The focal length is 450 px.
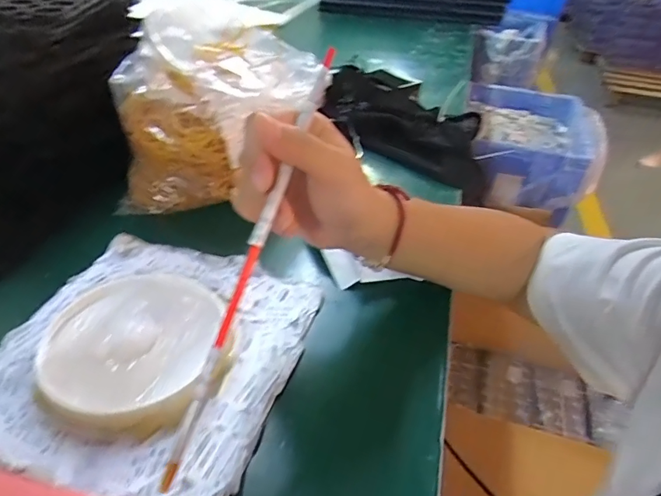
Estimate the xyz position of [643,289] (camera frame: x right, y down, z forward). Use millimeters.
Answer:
(206, 27, 299)

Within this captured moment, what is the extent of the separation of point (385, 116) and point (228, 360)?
390 mm

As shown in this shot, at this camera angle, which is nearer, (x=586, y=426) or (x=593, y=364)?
(x=593, y=364)

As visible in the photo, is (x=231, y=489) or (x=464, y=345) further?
(x=464, y=345)

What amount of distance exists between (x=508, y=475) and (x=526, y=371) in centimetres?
24.2

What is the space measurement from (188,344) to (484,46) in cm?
232.9

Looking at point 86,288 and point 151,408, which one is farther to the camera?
point 86,288

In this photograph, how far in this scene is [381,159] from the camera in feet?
1.834

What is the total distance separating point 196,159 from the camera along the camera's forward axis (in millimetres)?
422

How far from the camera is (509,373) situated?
35.51 inches

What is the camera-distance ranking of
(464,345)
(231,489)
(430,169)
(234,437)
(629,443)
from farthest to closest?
(464,345) > (430,169) > (629,443) > (234,437) > (231,489)

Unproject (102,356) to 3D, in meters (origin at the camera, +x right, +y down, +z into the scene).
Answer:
(-0.150, 0.071, 0.299)

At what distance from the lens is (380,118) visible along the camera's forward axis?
57.7 centimetres

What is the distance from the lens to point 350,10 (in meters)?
1.228

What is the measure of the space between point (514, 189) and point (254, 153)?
1.167 metres

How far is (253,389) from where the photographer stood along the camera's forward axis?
301 millimetres

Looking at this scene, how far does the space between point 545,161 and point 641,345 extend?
1.058m

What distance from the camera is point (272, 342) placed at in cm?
33.2

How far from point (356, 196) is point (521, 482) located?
0.660 metres

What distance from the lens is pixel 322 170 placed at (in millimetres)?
250

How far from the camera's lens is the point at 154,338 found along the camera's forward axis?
31.7 centimetres

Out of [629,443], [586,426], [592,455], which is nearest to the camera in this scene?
[629,443]

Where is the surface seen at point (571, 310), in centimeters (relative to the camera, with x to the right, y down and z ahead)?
(18.3, 4.7, 34.4)
